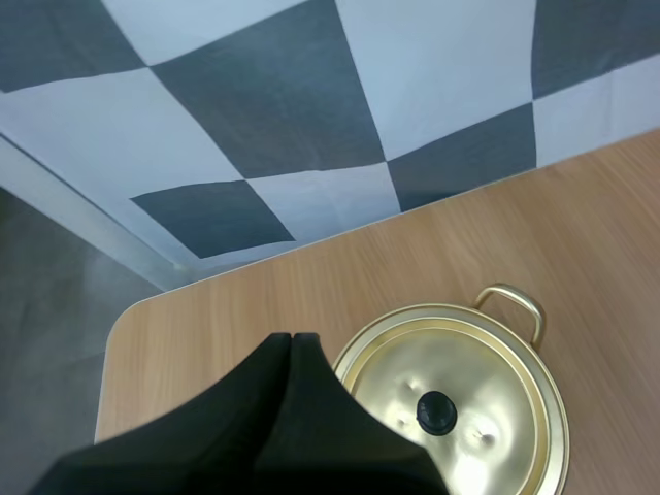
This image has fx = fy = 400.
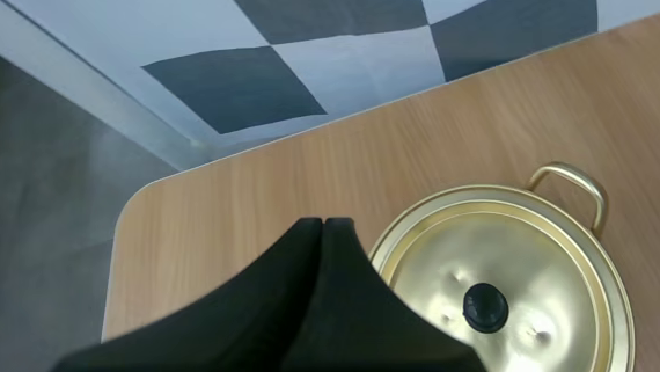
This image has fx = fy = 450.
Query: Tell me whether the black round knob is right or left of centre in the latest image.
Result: right
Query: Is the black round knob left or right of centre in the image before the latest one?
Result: right
